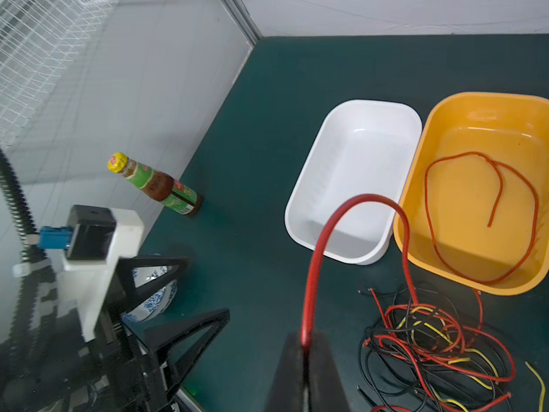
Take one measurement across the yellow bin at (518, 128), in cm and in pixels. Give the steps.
True span ~ 24.4 cm
Opposite edges: (465, 284), (500, 93)
Span in pixels = sqrt((500 - 465)**2 + (284 - 93)**2) = 194 px
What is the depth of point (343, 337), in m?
0.417
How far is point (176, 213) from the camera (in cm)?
67.4
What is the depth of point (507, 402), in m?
0.318
